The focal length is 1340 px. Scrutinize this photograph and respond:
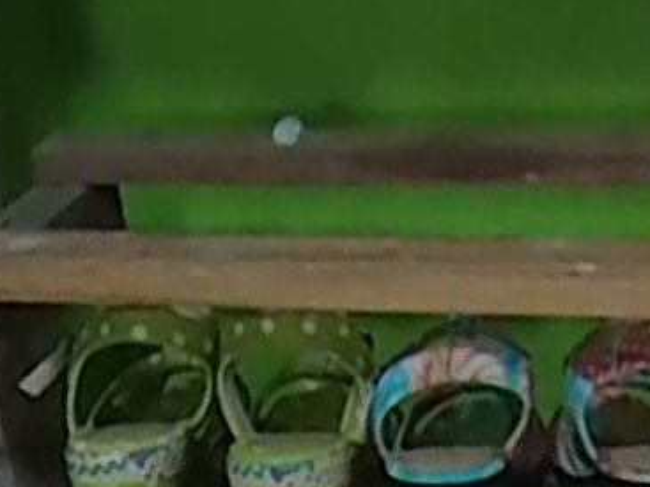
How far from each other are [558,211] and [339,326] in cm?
17.0

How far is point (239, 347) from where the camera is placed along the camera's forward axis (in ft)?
2.24

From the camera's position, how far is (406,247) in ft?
1.97

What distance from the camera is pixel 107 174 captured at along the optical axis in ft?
2.71

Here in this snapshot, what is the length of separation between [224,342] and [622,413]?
9.94 inches

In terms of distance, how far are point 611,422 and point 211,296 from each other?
30.0 cm

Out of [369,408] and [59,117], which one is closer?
[369,408]

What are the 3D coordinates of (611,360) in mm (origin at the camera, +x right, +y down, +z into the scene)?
(134, 54, 615)

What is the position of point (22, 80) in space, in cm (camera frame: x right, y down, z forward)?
(-21.2, -11.4, 95.7)

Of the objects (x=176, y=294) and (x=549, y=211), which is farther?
(x=549, y=211)

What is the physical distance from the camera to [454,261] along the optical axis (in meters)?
0.59

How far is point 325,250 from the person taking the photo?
60.9 cm

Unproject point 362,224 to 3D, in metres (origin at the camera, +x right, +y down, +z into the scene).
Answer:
(0.024, -0.013, 0.862)

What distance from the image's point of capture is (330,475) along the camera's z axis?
647 mm

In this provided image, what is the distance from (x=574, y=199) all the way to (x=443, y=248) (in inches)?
6.79

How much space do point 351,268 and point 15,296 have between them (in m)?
0.17

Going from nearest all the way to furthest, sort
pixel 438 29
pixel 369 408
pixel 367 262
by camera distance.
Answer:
1. pixel 367 262
2. pixel 369 408
3. pixel 438 29

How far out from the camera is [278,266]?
60.2 cm

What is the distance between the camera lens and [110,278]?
2.051 feet

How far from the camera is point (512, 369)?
0.63 metres

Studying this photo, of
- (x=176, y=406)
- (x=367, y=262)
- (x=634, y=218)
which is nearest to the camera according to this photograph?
(x=367, y=262)

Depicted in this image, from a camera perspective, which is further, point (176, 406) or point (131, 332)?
point (176, 406)
